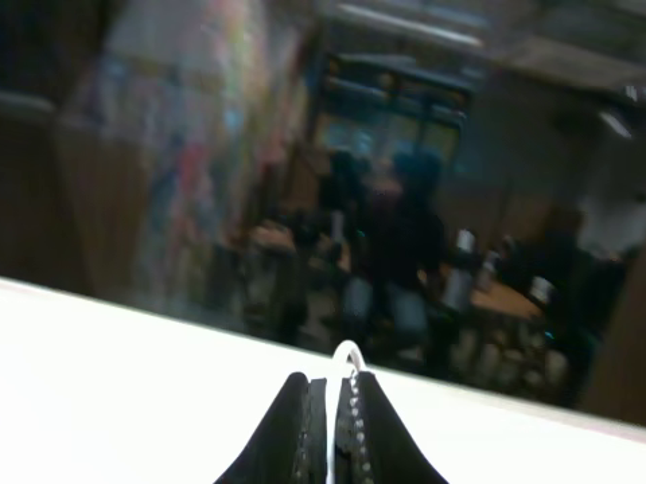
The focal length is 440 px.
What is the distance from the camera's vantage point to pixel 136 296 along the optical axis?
204.8cm

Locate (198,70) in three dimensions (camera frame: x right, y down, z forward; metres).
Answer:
(-0.543, -0.749, 1.916)

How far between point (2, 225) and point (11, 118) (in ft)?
1.63

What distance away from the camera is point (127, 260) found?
6.683ft

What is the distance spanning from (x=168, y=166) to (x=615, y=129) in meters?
1.89

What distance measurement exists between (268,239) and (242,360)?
134.0 cm

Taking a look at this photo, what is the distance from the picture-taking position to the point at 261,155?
1.93m

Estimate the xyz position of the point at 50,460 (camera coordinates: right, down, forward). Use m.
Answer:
(-0.307, 0.247, 0.494)

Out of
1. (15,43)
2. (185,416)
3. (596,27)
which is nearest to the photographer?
(185,416)

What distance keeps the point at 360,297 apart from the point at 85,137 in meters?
1.44

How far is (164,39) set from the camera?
1910 millimetres

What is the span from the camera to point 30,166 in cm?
203.7

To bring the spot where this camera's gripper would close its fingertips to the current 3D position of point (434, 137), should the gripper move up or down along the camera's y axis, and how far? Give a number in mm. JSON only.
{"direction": "up", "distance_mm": 470}

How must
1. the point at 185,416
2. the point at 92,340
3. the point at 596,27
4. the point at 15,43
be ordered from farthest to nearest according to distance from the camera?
the point at 15,43, the point at 596,27, the point at 92,340, the point at 185,416

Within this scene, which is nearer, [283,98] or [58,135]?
[283,98]

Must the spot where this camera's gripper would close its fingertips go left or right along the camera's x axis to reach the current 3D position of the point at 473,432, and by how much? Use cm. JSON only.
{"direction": "right", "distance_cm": 20.0}

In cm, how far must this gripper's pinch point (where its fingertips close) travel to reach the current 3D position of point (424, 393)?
56.5

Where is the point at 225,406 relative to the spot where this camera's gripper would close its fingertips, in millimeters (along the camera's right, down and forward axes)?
(-130, 184, 483)

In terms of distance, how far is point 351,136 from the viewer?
1.87 metres

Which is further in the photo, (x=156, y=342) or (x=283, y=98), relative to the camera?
(x=283, y=98)

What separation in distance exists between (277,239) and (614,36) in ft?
5.24

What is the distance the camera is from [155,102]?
1944 millimetres

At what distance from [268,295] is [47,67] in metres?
1.43

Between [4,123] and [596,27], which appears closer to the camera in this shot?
[596,27]

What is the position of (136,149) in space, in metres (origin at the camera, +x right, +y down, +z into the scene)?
(-0.837, -0.415, 1.979)

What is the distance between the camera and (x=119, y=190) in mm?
2008

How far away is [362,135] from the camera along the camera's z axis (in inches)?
73.26
